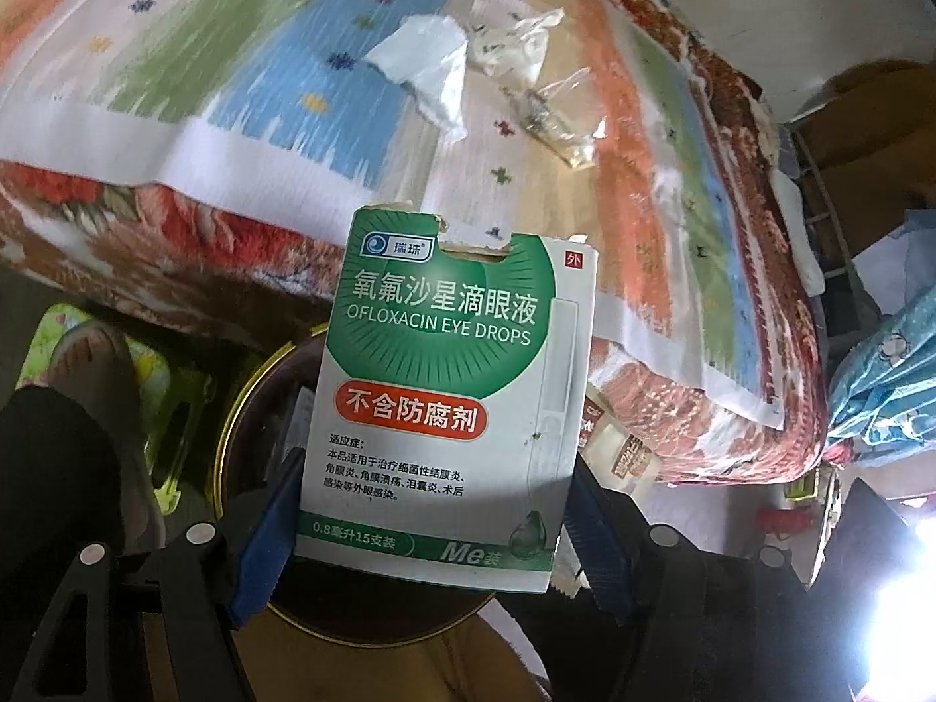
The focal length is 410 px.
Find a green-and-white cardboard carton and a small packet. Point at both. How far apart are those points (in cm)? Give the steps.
Green-and-white cardboard carton: pixel (446, 416), depth ≈ 9.8 cm
Small packet: pixel (560, 114), depth ≈ 29.3 cm
Gap in the image plane ≈ 24.4 cm
Depth gap = 29.3 − 9.8 = 19.5 cm
Distance = √(gap in the image plane² + depth gap²) = √(24.4² + 19.5²) = 31.2 cm
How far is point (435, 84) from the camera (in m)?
0.247
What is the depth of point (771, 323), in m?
0.548
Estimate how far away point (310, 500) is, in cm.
9.7
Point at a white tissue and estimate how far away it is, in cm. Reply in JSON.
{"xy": [512, 51], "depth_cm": 27.1}
